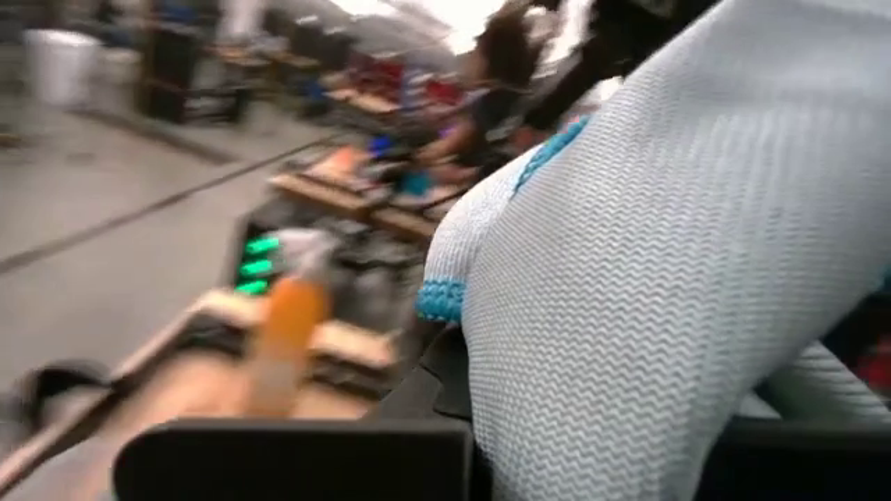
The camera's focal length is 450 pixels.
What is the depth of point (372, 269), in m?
2.817
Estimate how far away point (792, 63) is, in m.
0.068
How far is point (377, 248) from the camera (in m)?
2.816
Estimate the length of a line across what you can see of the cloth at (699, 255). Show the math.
Real span ≈ 4.5 cm
Endpoints: (593, 116), (782, 364)
Span in the image = √((782 − 593)² + (364 − 116)²) = 312 px
